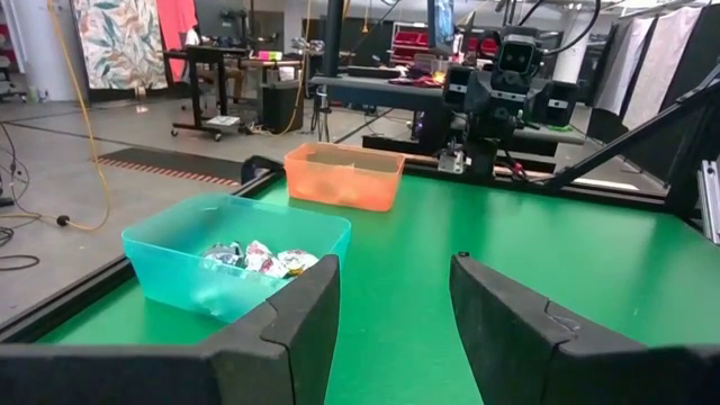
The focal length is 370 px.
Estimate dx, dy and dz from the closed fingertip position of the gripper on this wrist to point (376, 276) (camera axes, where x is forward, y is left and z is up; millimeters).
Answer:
(299, -4, -59)

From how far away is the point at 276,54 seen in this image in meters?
4.607

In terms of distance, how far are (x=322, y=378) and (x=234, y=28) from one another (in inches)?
176.64

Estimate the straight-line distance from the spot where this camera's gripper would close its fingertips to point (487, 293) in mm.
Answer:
34

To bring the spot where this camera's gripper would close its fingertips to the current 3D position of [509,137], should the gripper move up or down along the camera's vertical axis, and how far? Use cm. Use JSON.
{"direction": "up", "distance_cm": 14.6}

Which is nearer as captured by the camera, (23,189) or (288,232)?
(288,232)

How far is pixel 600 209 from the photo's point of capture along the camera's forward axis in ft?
2.149

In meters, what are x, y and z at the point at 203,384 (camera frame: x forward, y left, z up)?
(0.036, 0.016, -0.018)

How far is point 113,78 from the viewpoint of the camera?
5219 mm

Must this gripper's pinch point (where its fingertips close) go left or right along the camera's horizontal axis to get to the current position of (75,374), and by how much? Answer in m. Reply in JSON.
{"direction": "left", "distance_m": 0.039}

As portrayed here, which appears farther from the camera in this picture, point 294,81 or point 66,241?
point 294,81

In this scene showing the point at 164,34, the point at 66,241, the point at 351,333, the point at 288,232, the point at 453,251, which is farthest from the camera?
the point at 164,34

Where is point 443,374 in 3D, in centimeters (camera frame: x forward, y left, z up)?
(28.7, -6.4, -13.3)

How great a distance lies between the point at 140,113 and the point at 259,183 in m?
5.349

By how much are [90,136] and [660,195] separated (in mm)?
4511

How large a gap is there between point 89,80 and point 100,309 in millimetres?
6236

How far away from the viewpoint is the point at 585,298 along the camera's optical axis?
39.4cm

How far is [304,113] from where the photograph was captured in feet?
15.619

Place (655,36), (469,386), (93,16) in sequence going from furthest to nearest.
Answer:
(93,16), (655,36), (469,386)

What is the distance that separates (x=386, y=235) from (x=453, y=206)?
0.170 metres

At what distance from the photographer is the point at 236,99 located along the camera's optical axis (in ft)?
15.766

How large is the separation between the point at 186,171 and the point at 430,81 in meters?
2.638

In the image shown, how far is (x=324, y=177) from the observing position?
1.847ft

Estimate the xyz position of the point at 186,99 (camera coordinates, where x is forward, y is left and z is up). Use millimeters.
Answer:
(5614, 2745, 1649)

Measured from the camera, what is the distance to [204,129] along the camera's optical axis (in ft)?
13.757

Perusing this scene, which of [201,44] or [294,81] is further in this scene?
[294,81]

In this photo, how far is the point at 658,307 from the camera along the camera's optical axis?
1.275 ft
